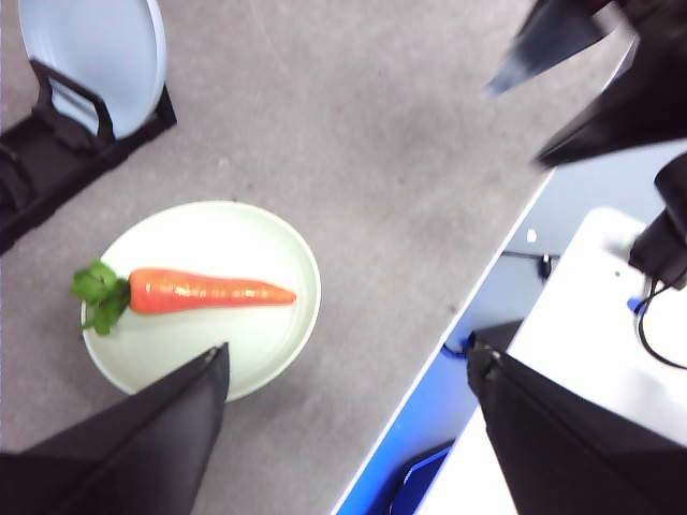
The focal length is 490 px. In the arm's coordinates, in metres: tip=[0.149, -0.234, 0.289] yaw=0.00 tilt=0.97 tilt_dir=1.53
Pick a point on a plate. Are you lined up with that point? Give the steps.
Plate: pixel (263, 323)
Going straight down, the gripper lands at: (332, 514)
Offset right in the image ~ -0.065 m
Offset up in the image ~ 0.150 m
Image right, in the arm's axes = (cos(yaw), sin(yaw)) = (cos(0.00), sin(0.00)) = (1.000, 0.000)
Image up, in the arm's axes = (-sin(yaw), cos(yaw)) = (0.000, 1.000)
Move = offset right * image right + offset up * image up = -0.065 * (1.000, 0.000) + 0.150 * (0.000, 1.000) = (-0.065, 0.150) m
New position = tip + move = (0.149, -0.234) + (-0.065, 0.150) = (0.084, -0.084) m
Length of the move = sqrt((-0.065)**2 + 0.150**2) = 0.163 m
Lined up (within 0.02 m)? 0.163 >= 0.02, so no
